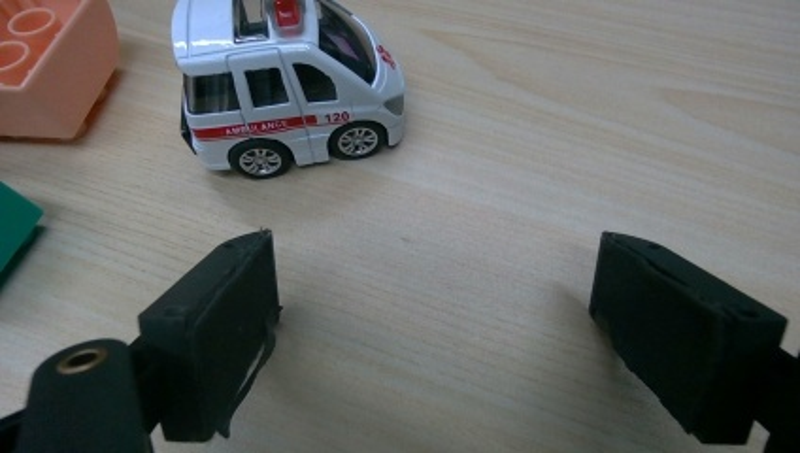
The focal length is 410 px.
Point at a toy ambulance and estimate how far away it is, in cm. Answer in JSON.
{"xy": [295, 83], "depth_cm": 10.1}
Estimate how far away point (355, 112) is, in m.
0.111
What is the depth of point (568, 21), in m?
0.160
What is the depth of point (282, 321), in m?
0.102
